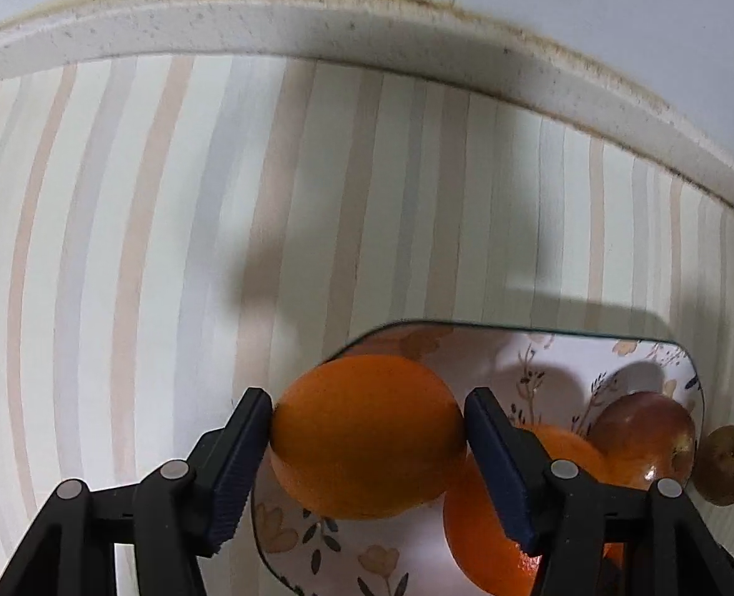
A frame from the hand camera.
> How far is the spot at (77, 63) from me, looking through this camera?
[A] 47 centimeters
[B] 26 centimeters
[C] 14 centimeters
[C]
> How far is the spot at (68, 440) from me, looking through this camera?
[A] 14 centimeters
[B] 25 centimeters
[A]
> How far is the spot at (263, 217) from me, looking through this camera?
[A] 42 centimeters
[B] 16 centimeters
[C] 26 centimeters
[B]
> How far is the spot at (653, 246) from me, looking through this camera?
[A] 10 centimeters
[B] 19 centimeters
[B]
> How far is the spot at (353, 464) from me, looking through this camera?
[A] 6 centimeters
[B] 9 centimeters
[B]
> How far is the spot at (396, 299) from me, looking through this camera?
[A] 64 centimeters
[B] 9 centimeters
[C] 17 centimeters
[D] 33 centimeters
[C]
